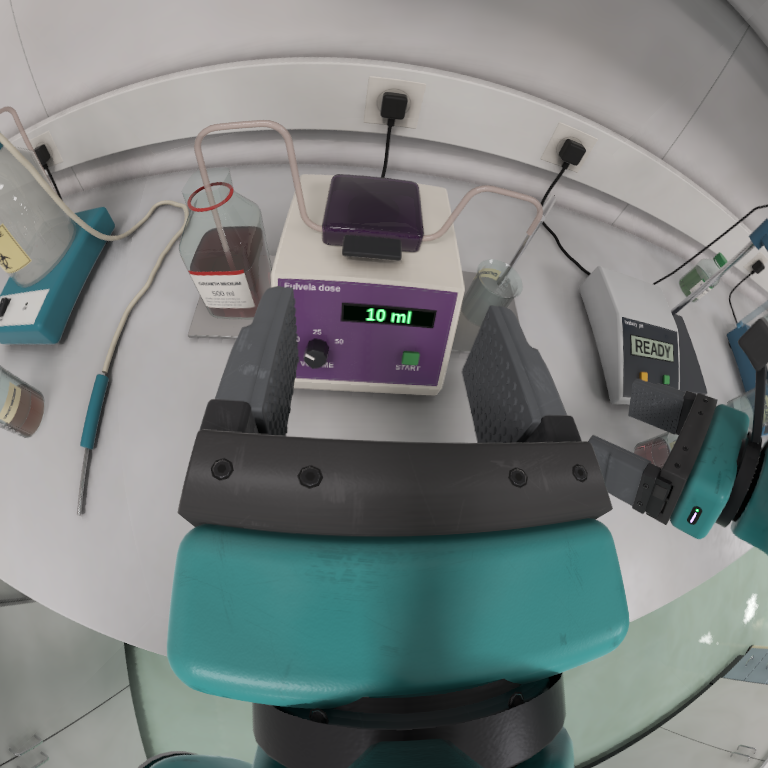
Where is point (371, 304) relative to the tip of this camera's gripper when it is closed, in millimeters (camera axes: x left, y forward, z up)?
(12, 157, 49)

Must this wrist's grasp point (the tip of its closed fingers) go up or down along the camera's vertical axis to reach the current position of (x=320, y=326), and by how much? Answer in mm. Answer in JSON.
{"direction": "up", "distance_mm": 31}

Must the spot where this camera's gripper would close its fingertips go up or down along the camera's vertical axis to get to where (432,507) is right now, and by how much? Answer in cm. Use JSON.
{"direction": "down", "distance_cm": 4.3}

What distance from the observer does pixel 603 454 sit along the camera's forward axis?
202 millimetres

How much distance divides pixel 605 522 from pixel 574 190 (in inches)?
23.84

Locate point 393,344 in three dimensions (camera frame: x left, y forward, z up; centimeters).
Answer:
(-0.9, 31.1, 3.6)

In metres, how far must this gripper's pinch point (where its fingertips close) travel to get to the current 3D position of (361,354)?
0.186

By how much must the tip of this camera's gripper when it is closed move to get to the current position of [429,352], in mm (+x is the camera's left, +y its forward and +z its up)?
(-41, 188, 10)

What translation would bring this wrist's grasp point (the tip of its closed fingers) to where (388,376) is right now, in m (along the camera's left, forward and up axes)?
(-0.003, 0.200, -0.012)

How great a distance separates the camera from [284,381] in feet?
0.346

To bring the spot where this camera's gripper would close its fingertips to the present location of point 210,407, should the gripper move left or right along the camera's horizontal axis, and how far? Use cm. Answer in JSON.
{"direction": "left", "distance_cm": 4.3}

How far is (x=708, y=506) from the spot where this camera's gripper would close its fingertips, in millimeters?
221

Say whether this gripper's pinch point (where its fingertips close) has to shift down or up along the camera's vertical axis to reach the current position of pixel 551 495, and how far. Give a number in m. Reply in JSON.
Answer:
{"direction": "down", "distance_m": 0.044}

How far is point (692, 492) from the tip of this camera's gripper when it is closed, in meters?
0.210

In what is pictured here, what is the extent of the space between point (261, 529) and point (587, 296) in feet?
1.769

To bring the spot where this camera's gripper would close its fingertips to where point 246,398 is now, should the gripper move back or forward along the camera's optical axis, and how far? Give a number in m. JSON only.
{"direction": "back", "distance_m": 0.051}

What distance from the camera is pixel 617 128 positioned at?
0.377 meters

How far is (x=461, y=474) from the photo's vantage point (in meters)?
0.066

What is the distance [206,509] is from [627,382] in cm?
48.7

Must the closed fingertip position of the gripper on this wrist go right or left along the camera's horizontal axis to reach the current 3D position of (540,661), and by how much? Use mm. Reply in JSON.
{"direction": "right", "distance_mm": 27}
